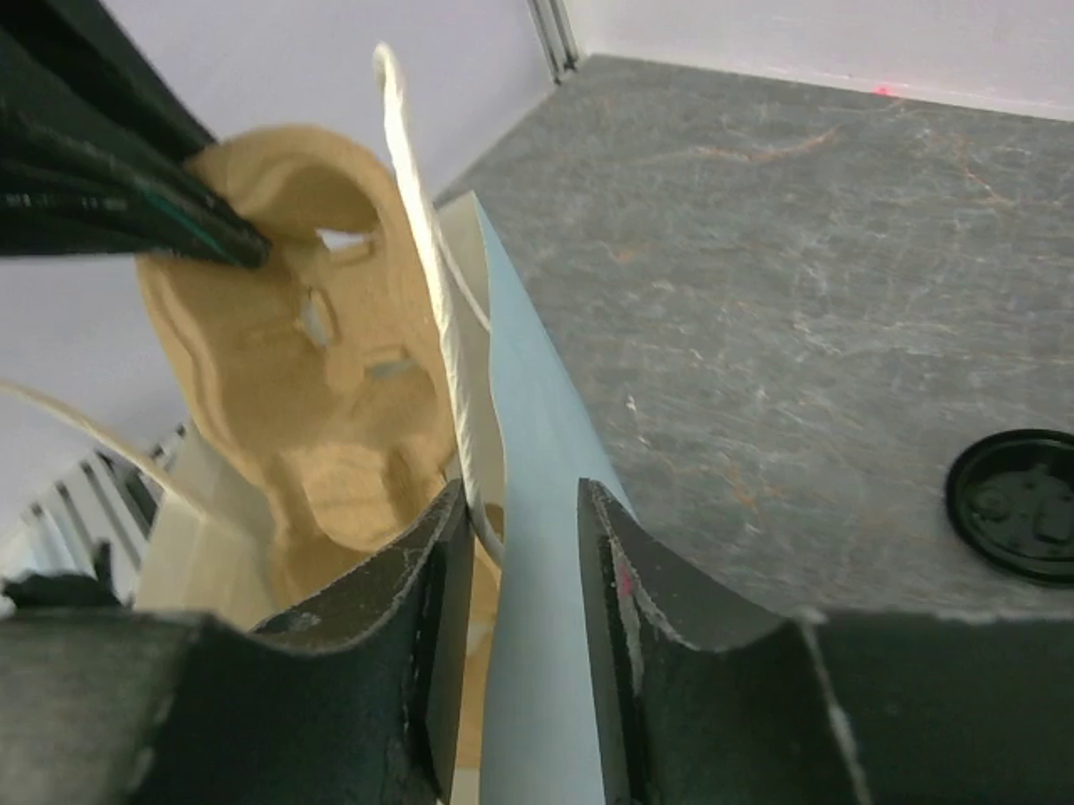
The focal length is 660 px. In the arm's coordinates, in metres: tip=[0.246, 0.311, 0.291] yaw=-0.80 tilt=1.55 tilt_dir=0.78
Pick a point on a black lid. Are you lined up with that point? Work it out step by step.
Black lid: pixel (1009, 490)
Spot straight below the gripper: (705, 744)
Gap right in the image: about 0.190 m
Gap up in the image: about 0.114 m
Image right, in the arm's axes = (cos(yaw), sin(yaw)) = (cos(-0.80), sin(-0.80)) = (0.697, -0.717)
Image up, in the arm's axes = (-sin(yaw), cos(yaw)) = (0.717, 0.697)
Move = gap right * image right + gap up * image up = 0.190 * (0.697, -0.717) + 0.114 * (0.717, 0.697) = (0.214, -0.057) m
New position = tip + move = (0.246, 0.311) + (0.214, -0.057) = (0.460, 0.254) m
Length of the move = sqrt(0.214^2 + (-0.057)^2) = 0.221 m
Lined up (within 0.02 m)? 0.221 >= 0.02, so no
